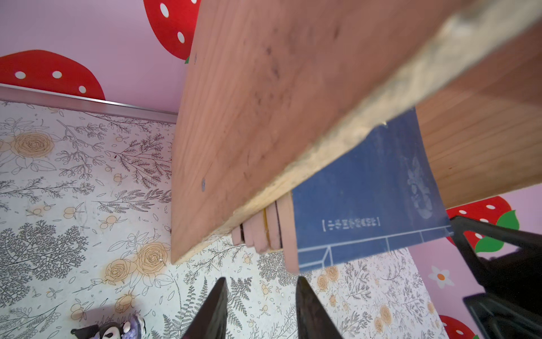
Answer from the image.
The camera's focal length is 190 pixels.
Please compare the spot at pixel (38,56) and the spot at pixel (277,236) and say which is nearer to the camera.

The spot at pixel (277,236).

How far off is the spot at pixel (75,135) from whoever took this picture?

Around 29.4 centimetres.

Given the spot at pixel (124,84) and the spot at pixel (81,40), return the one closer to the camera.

The spot at pixel (81,40).

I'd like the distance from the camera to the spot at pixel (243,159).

Around 8.2 centimetres.

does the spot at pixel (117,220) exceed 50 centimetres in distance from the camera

No.

